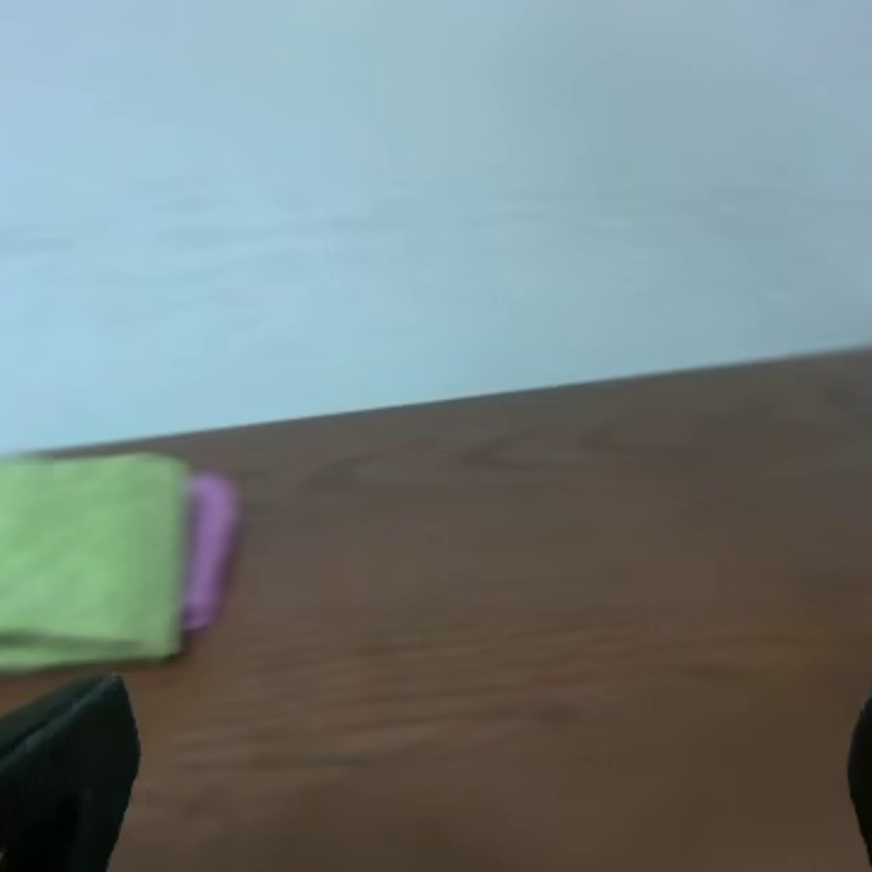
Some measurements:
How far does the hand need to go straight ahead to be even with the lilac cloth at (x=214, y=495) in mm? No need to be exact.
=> 353 mm
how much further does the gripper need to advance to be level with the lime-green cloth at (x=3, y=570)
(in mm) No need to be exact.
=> 233 mm
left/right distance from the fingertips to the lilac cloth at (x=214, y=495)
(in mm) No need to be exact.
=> left: 169 mm
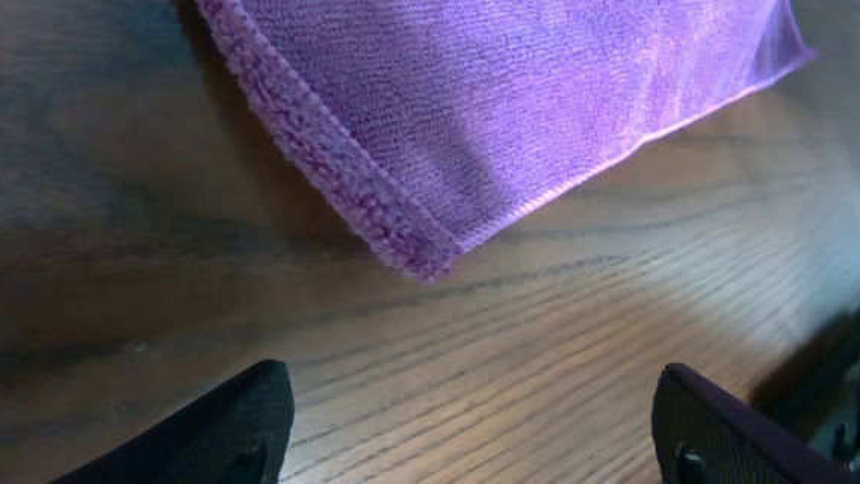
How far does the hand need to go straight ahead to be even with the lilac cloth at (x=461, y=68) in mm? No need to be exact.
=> 63 mm
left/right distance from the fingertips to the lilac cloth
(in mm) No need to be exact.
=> left: 1 mm
